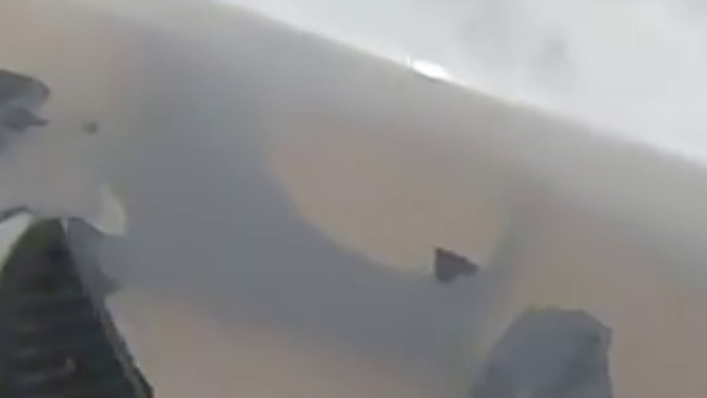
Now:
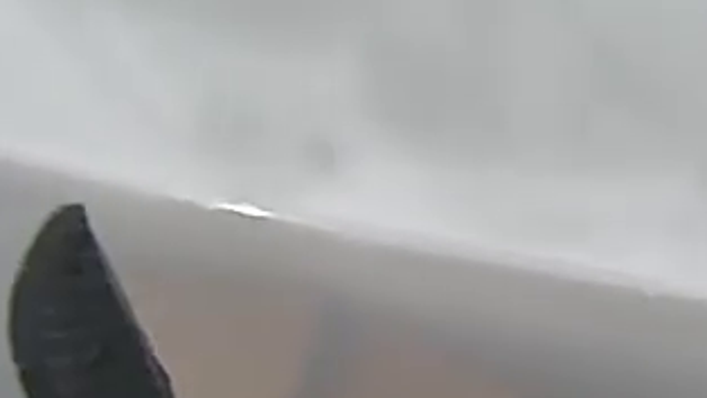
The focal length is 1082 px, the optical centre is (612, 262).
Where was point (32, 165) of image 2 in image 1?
[329, 41]
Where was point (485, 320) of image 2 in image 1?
[655, 201]
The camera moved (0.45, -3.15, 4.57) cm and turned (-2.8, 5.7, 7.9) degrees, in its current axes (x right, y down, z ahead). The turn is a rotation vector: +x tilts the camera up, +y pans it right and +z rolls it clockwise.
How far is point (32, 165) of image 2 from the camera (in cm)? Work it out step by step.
Same point in image 1: (329, 41)
Lens distortion: too large to triangulate
Estimated depth ≈ 17.0 cm
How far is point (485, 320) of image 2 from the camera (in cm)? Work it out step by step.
Same point in image 1: (655, 201)
Lens distortion: small
Without the rotation = (655, 201) rotated by (2.8, -5.7, -7.9) degrees = (535, 150)
Disparity in y = 150 − 320 = -170 px
Pixels from centre = 150 − 262 = -112 px
Depth = (focal length × move down − pixels from centre × move ahead) ÷ disparity = (1082 × (-3.15) − (-112) × 4.57) ÷ (-170) = (-3408.3 − (-511.84)) ÷ (-170) = -2896.46 ÷ (-170) = 17.0 cm
